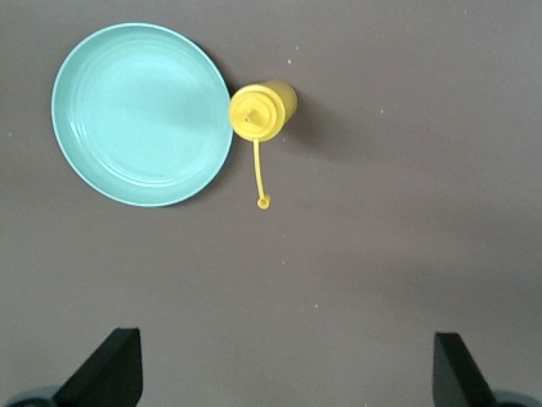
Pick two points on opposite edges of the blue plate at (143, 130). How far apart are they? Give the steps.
Actual size ≈ 19.7 cm
Edge pixels: (132, 24), (150, 205)
Size in pixels = √((150 − 132)² + (205 − 24)²) = 182 px
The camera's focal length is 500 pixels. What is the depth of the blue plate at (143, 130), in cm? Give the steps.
Depth = focal length × actual size ÷ size in pixels = 500 × 19.7 ÷ 182 = 54.1 cm
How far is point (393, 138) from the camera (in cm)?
55.5
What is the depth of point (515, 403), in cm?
10.8
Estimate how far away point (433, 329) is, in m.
0.60
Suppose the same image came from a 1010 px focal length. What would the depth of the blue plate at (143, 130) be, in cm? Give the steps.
Depth = focal length × actual size ÷ size in pixels = 1010 × 19.7 ÷ 182 = 109.3 cm
